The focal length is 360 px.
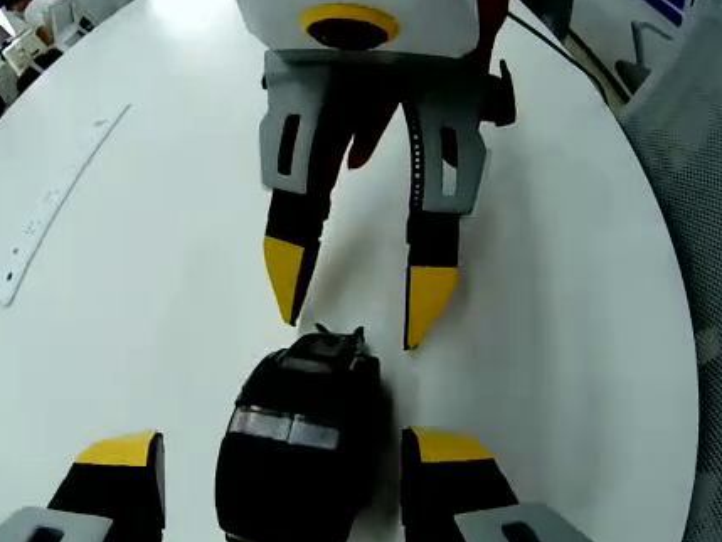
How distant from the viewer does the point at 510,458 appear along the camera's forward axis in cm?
15.1

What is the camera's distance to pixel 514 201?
22.5 cm

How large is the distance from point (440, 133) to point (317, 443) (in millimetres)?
118

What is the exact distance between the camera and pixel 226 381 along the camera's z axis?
0.18m

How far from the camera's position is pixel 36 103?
1.638 feet

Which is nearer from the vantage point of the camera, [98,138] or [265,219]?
[265,219]

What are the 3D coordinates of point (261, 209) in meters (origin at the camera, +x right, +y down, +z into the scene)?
(-0.069, -0.043, 0.240)

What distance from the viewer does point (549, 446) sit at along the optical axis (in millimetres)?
150

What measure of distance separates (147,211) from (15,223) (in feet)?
0.80

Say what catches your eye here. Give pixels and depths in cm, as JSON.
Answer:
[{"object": "black tape measure", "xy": [303, 441], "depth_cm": 8.5}]

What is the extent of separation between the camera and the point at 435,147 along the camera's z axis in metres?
0.14

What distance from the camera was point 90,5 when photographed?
0.74 meters

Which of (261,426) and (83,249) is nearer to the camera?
(261,426)

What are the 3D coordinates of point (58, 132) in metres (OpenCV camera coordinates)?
(-0.464, -0.220, 0.377)

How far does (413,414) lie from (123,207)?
0.923ft

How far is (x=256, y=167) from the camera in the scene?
26.2 cm

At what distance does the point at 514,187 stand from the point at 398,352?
141 mm
